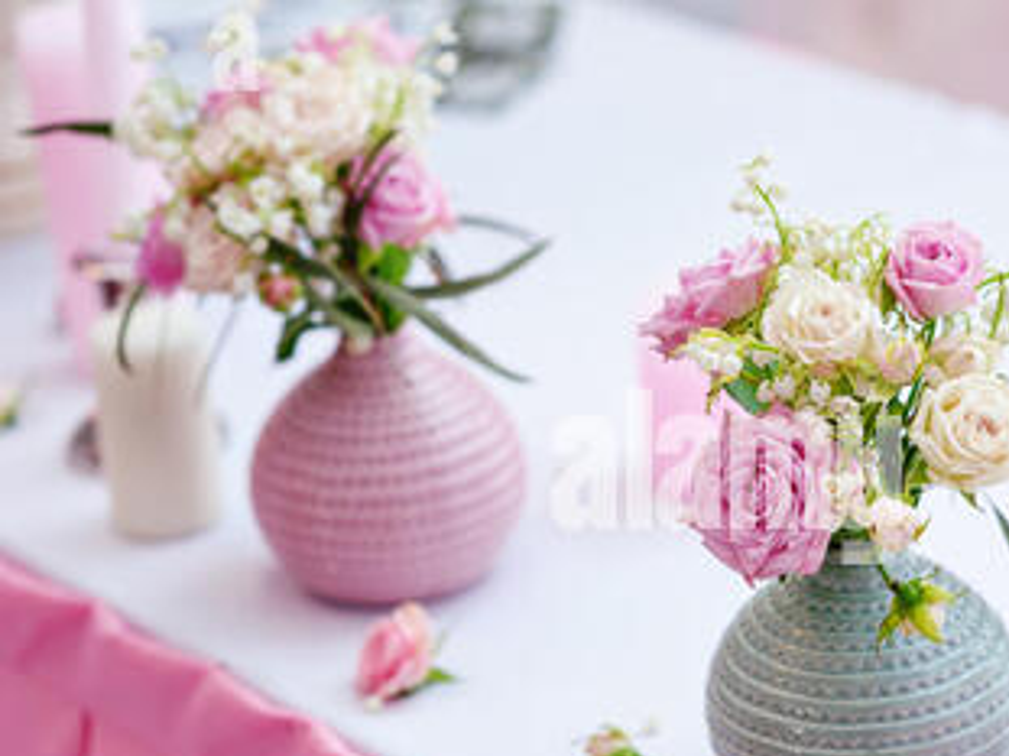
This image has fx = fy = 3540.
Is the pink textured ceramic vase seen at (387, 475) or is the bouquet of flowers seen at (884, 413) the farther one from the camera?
The pink textured ceramic vase lies farther out.
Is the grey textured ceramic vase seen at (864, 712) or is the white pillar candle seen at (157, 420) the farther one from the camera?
The white pillar candle lies farther out.
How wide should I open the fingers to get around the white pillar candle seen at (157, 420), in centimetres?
roughly 5.1 cm
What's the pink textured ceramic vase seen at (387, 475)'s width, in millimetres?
It's about 112 mm across.
